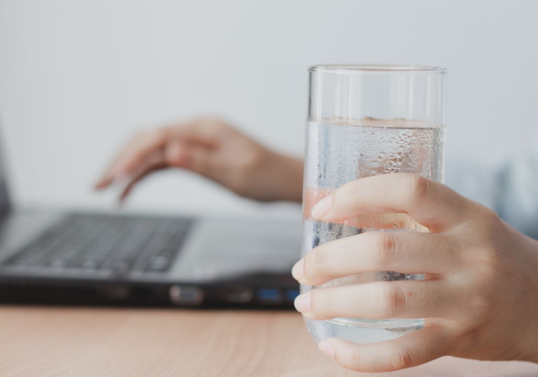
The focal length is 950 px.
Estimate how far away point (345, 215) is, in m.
0.461
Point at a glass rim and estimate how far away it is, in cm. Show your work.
Pixel: (376, 68)
Endpoints: (308, 68), (446, 69)
Span in pixels = √((446 - 308)² + (69 - 68)²) = 138 px
True span ≈ 6.9 cm
Depth = focal length × true span / span in pixels = 950 × 6.9 / 138 = 47.5 cm
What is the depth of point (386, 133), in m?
0.465
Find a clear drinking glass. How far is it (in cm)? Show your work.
Pixel: (363, 149)
Endpoints: (348, 339), (380, 67)
Span in pixels = √((380 - 348)² + (339 - 67)²) = 274 px
True span ≈ 13.7 cm
Depth = focal length × true span / span in pixels = 950 × 13.7 / 274 = 47.5 cm
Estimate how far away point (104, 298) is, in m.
0.617
